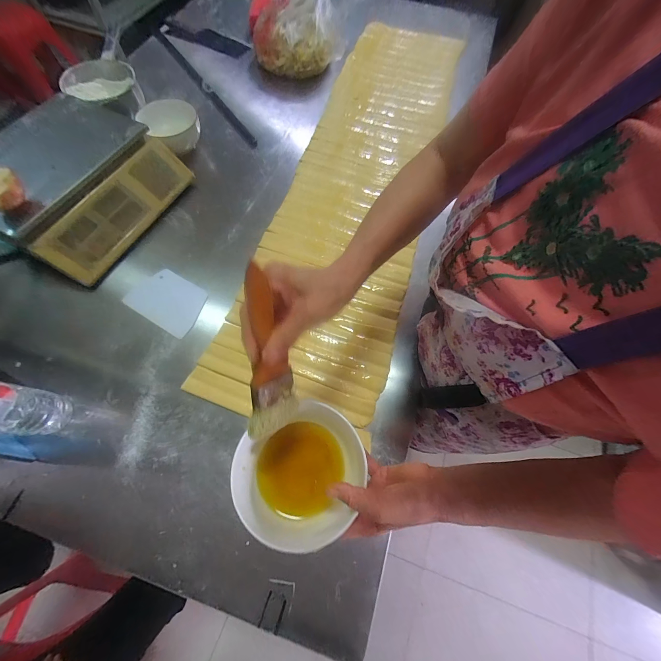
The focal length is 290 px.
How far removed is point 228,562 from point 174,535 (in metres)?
0.089

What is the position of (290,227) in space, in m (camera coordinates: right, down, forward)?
(-0.087, -0.226, 0.641)

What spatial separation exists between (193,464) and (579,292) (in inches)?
20.55

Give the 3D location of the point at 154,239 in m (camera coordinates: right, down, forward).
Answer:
(-0.370, -0.192, 0.611)

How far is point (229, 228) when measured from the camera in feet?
2.122

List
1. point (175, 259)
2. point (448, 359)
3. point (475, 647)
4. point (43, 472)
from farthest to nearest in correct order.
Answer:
point (475, 647)
point (175, 259)
point (43, 472)
point (448, 359)

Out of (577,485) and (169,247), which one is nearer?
(577,485)

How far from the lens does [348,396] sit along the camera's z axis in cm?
50.0

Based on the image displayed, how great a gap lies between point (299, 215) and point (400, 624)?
1344mm

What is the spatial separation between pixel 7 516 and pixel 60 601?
800 millimetres

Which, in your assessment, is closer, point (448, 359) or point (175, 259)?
point (448, 359)

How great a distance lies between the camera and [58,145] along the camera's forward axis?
58.3cm

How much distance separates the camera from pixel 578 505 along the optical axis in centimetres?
27.2

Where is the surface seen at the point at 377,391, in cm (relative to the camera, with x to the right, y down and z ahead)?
(8.2, 10.6, 50.3)

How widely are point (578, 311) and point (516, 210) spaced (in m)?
0.093

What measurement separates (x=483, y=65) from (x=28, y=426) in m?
1.543

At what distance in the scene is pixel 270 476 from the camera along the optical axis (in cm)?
36.5

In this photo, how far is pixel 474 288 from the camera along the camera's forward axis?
264 millimetres

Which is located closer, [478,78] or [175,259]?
[175,259]

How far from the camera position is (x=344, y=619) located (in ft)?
1.267

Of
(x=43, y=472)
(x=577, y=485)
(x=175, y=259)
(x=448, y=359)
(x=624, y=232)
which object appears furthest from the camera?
(x=175, y=259)

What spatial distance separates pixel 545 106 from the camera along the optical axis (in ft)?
0.726

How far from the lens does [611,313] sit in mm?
187
